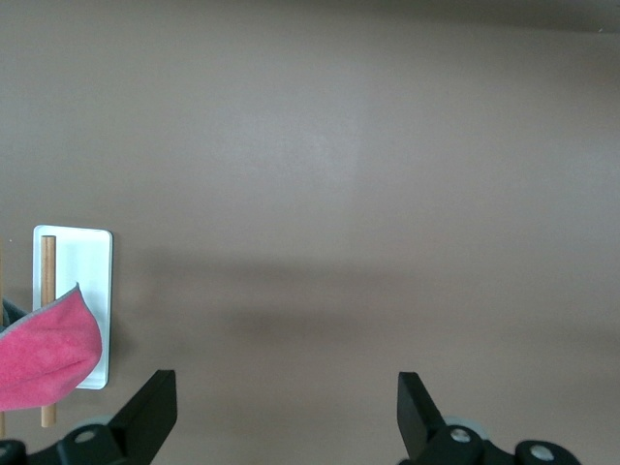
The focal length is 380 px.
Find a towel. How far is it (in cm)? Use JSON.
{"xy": [50, 346], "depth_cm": 42.9}
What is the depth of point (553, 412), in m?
0.601
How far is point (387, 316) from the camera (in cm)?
57.1
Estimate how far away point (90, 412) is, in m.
0.568
